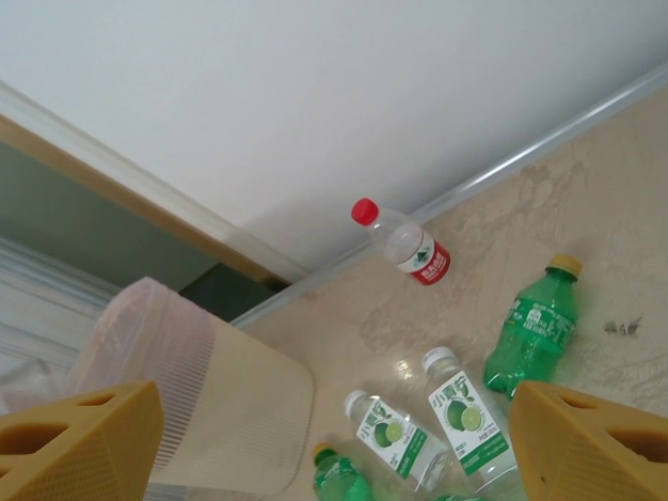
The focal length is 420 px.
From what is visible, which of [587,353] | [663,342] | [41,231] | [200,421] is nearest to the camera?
[663,342]

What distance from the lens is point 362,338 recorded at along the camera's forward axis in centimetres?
65.8

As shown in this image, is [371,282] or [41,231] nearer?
[371,282]

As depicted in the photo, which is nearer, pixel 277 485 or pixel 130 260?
pixel 277 485

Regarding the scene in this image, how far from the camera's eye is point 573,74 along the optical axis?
1.927 ft

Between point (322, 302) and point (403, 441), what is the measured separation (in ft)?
1.137

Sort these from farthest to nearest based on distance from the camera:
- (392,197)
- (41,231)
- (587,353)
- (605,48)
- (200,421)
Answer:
(41,231) → (392,197) → (605,48) → (200,421) → (587,353)

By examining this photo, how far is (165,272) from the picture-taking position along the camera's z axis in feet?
9.904

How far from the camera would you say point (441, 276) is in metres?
0.572

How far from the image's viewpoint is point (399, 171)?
2.402 ft

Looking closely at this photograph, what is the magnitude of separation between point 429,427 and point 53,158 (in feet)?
2.457

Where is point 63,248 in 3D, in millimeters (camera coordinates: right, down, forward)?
(-1770, -14, 2722)

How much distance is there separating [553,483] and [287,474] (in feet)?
2.016

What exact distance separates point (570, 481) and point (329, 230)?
79.2 centimetres

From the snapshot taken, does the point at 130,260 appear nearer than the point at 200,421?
No

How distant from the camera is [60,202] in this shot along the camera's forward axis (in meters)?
2.377

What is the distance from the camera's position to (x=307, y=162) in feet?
2.389

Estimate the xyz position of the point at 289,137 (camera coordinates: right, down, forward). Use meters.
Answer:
(-0.073, -0.185, 0.689)

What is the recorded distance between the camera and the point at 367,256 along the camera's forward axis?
75.0 cm

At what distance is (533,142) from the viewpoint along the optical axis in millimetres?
604

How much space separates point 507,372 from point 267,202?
1.767ft

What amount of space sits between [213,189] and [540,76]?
22.36 inches

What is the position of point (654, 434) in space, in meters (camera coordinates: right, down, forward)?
(0.053, 0.031, 0.070)
